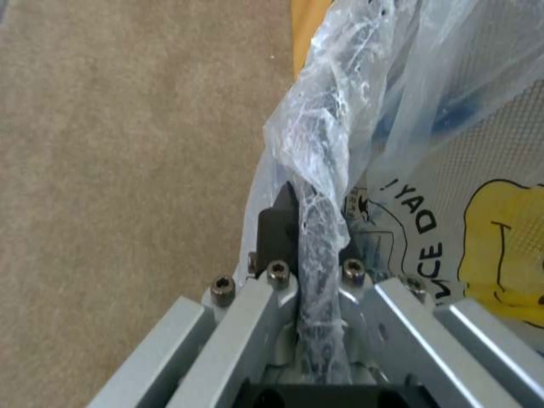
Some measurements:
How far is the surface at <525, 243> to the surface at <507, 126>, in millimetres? A string stretched from the surface at <525, 243> to the surface at <507, 126> would measure 63 millimetres.
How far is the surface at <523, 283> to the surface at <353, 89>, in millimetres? A string stretched from the surface at <523, 283> to the surface at <353, 89> would measure 169 millimetres.
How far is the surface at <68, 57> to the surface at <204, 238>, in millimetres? A string stretched from the surface at <68, 57> to the surface at <204, 238> would measure 332 millimetres.
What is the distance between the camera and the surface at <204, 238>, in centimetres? The z-distance from the camera to the surface at <204, 238> is 45.0 centimetres.
